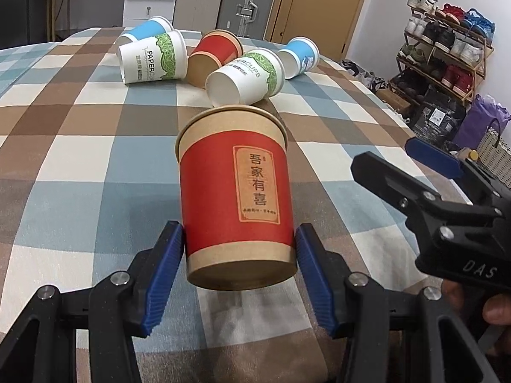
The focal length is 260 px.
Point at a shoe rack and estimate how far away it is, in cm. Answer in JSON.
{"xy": [448, 58], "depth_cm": 147.0}
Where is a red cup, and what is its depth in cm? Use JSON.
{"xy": [237, 212], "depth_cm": 11.0}
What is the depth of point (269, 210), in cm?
11.3
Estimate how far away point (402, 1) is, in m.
1.896
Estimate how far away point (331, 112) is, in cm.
42.0
